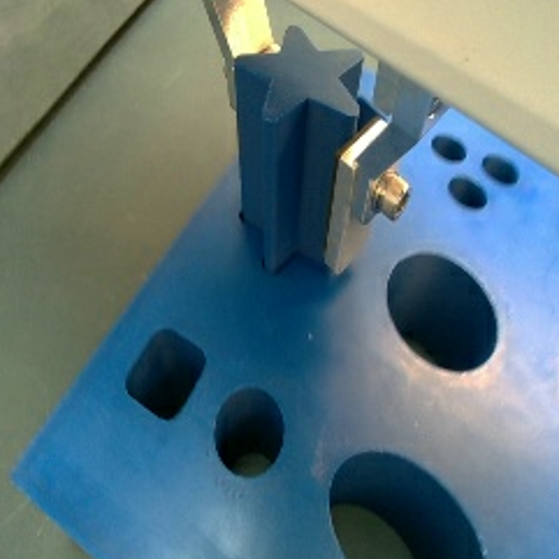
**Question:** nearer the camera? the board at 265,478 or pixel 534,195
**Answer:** The board at 265,478 is the nearer one.

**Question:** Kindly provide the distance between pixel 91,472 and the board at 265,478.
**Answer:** Around 5.4 centimeters, point to point.

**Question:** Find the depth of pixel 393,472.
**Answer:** Its depth is about 12.6 centimeters.

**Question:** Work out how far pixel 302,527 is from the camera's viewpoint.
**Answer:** Roughly 10.7 centimeters.

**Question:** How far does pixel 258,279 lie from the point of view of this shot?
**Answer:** 15.0 centimeters from the camera.

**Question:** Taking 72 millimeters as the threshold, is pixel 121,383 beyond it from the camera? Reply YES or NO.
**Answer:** YES

